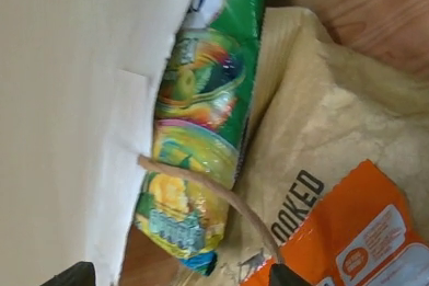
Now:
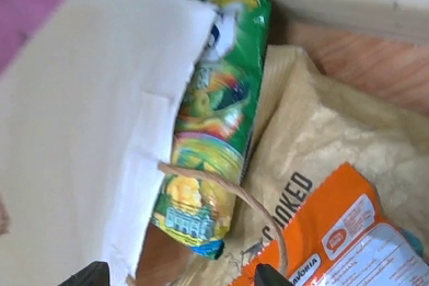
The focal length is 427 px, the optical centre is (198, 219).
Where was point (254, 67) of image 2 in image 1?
[249, 36]
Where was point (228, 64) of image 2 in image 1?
[216, 32]
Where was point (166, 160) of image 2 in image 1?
[147, 153]
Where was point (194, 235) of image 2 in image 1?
[181, 245]
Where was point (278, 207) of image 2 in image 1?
[282, 213]
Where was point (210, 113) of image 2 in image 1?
[196, 96]
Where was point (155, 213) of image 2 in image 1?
[138, 214]
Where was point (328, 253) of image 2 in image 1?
[345, 279]
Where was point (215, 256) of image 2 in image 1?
[206, 272]
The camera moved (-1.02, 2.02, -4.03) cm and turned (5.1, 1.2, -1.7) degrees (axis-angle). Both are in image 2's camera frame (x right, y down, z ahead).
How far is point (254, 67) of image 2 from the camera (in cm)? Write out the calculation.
Match in image 1: (249, 36)
Lens distortion: small
With the camera's turn undone = (249, 36) rotated by (-5.1, -1.2, 1.7) degrees = (243, 81)
Parallax in y = 81 − 67 = 14 px
Pixels from centre = 81 − 219 = -138 px
Depth = (focal length × move down − pixels from centre × move ahead) / parallax = (427 × 2.02 − (-138) × (-4.03)) / 14 = (862.54 − 556.14) / 14 = 306.4 / 14 = 21.9 cm
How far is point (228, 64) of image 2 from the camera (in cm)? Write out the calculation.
Match in image 1: (216, 32)
Lens distortion: small
With the camera's turn undone = (216, 32) rotated by (-5.1, -1.2, 1.7) degrees = (211, 76)
Parallax in x = 211 − 228 = -17 px
Pixels from centre = 211 − 198 = 13 px
Depth = (focal length × move right − pixels from centre × move ahead) / parallax = (427 × (-1.02) − 13 × (-4.03)) / (-17) = (-435.54 − (-52.39)) / (-17) = -383.15 / (-17) = 22.5 cm
